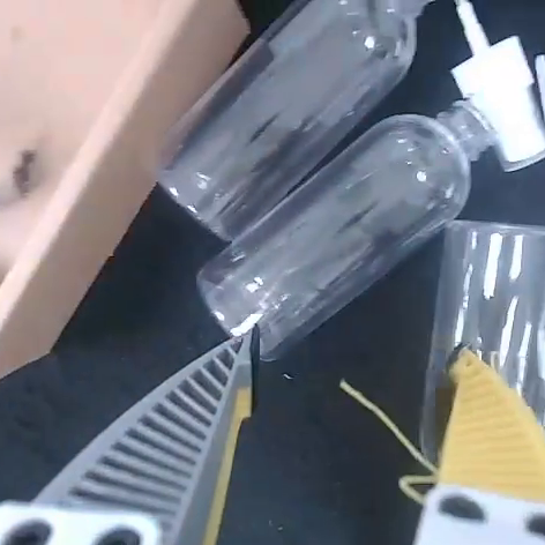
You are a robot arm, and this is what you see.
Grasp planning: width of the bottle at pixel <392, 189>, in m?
0.043 m
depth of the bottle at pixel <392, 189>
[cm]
17.7 cm
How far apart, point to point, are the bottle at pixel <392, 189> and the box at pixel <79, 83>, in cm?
13.3 cm
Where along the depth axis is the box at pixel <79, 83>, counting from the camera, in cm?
21.0 cm
